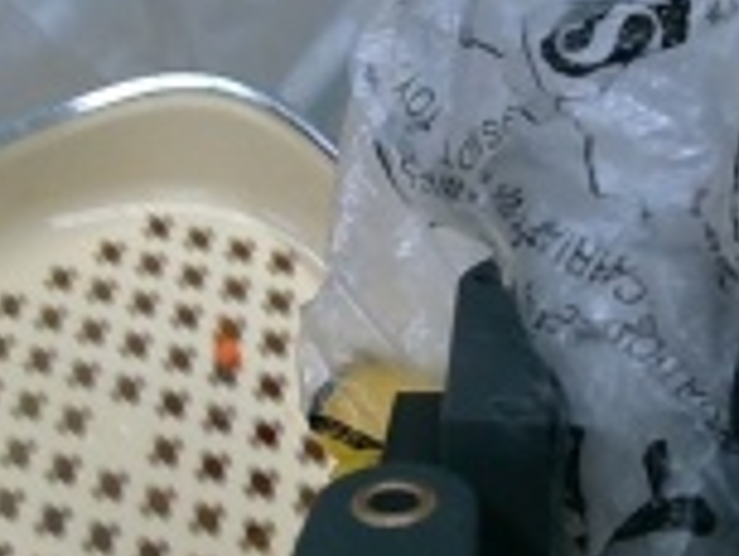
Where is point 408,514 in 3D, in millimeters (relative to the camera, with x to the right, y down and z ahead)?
(3, 16, 71)

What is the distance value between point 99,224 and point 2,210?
0.021 metres

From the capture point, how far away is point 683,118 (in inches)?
3.37

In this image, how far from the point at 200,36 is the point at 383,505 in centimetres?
23.4

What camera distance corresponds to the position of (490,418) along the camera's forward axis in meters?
0.076

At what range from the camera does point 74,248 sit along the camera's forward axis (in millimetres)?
259

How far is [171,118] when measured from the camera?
25.6 cm

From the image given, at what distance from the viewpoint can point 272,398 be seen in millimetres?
246

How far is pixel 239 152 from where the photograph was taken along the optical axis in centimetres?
25.7

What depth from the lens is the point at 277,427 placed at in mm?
243

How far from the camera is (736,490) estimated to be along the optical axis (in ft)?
0.260

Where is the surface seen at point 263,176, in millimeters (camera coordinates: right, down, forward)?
(-24, -24, 258)

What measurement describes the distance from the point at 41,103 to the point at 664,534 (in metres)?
0.244
